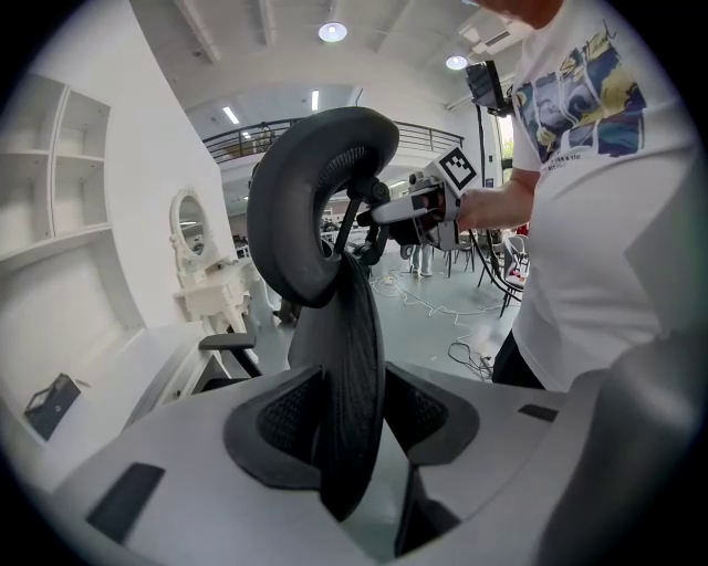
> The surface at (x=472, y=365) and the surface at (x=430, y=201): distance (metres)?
approximately 1.353 m
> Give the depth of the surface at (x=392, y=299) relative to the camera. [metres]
approximately 2.118 m
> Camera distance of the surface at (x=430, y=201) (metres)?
approximately 0.221 m
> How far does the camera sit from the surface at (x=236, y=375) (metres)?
approximately 1.108 m
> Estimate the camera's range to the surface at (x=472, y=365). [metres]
approximately 1.014 m
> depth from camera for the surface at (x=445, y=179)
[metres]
approximately 0.194 m
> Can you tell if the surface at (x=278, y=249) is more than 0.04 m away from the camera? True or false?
true
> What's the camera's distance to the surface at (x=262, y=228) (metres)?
approximately 0.105 m
